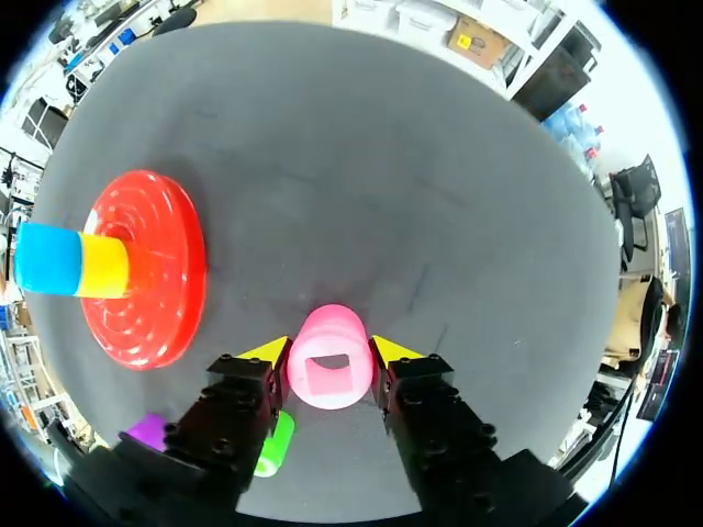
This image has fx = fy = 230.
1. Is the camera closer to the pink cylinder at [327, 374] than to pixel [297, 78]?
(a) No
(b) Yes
b
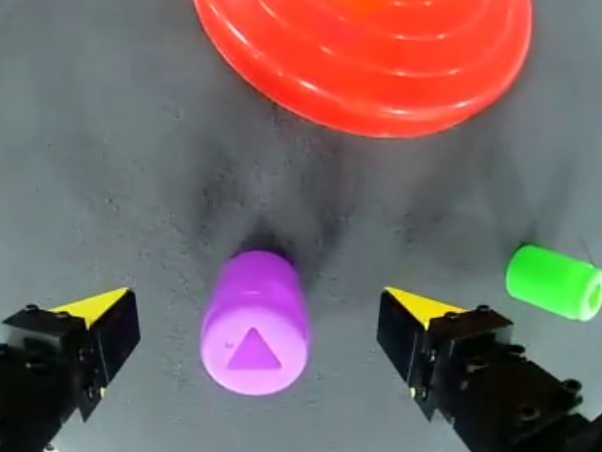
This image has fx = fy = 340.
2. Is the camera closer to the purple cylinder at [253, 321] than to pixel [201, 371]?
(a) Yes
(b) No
a
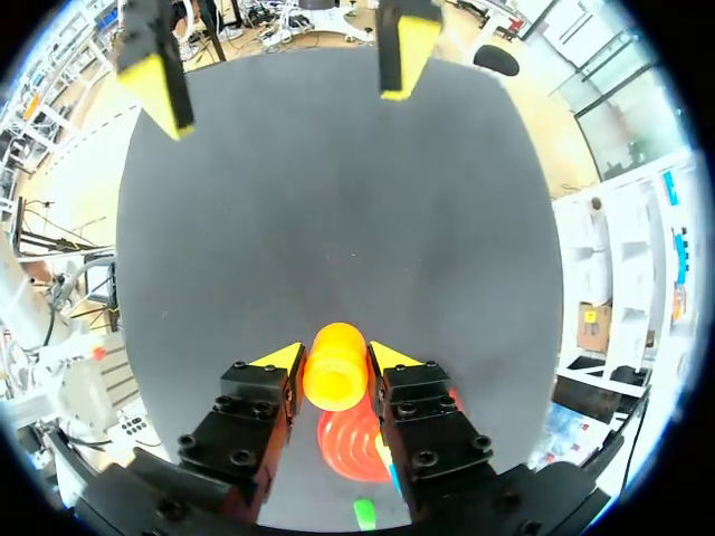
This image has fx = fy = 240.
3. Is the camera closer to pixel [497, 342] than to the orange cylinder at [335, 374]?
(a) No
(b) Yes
a
